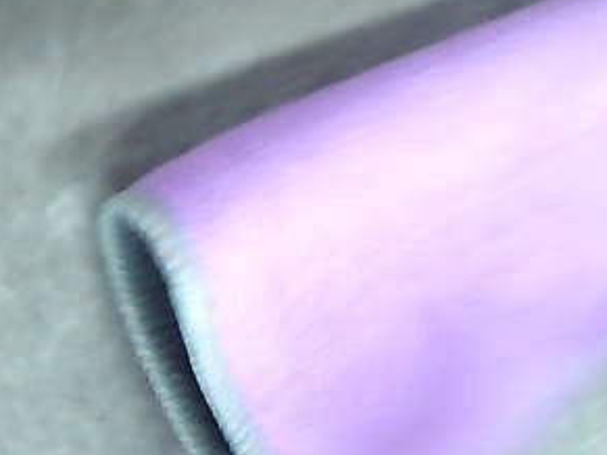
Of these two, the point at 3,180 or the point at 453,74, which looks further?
the point at 453,74

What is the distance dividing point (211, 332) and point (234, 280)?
11 mm

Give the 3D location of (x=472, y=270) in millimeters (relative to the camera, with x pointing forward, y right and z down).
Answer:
(237, 43, 11)

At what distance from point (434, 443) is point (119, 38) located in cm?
13.3

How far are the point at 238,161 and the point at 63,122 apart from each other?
33 millimetres

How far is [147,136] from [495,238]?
0.307ft

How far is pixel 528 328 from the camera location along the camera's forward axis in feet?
0.86

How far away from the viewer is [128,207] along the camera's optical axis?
184 mm

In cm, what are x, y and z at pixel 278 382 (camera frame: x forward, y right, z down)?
(20.6, -0.5, 3.4)

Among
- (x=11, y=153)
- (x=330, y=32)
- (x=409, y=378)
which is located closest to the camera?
(x=11, y=153)

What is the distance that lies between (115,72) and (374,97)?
0.05 metres

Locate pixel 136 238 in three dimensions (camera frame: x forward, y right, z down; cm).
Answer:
(19.0, -3.3, 0.2)

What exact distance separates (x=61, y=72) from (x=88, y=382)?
0.07 metres

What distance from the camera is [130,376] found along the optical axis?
0.21 m

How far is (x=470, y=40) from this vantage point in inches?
8.70

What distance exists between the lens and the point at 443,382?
0.24 m

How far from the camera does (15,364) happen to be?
0.641ft

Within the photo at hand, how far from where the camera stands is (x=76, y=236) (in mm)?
194

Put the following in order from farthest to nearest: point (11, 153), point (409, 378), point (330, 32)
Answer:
1. point (409, 378)
2. point (330, 32)
3. point (11, 153)

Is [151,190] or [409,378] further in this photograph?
[409,378]

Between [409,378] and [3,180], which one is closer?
[3,180]

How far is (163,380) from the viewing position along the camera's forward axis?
209 mm

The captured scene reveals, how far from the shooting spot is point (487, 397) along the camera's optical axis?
25.9 cm
